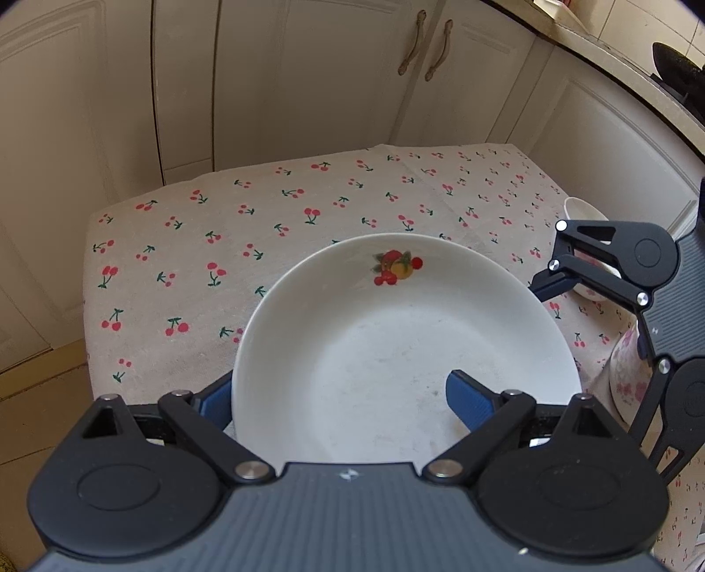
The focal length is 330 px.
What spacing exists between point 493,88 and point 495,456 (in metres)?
0.88

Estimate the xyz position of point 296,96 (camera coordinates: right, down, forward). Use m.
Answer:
(-0.085, -0.321, 0.452)

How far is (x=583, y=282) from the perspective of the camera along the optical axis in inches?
6.31

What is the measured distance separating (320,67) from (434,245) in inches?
16.45

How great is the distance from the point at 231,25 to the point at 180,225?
32.1 centimetres

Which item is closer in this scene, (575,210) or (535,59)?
(575,210)

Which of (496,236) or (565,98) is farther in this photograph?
(565,98)

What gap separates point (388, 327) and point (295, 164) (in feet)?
0.57

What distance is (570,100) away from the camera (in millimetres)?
567

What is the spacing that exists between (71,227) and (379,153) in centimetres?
47.9

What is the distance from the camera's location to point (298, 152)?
552mm

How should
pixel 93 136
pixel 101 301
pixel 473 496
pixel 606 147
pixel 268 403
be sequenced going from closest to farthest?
pixel 473 496 → pixel 268 403 → pixel 101 301 → pixel 93 136 → pixel 606 147

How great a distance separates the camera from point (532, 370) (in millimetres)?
170

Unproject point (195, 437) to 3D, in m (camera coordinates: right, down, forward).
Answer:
(-0.038, 0.035, 0.070)

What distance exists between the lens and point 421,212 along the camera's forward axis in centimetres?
26.9

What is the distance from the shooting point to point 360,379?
16.5cm

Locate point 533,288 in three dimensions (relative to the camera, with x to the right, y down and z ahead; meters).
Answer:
(0.113, -0.004, 0.179)

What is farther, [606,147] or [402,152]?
[606,147]

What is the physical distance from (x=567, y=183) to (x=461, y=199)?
2.062 ft

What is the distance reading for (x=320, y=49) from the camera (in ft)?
1.31

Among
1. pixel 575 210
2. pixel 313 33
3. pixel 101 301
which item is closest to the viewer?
pixel 101 301

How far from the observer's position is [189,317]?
0.17 metres

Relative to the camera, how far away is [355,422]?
151 millimetres
